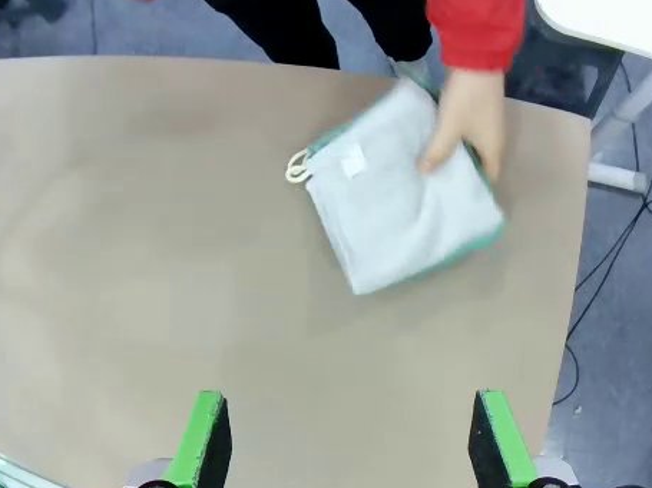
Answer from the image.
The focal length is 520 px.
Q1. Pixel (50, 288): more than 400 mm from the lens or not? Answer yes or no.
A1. Yes

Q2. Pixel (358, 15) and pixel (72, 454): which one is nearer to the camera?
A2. Pixel (72, 454)

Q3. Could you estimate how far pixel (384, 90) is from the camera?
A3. ~616 mm

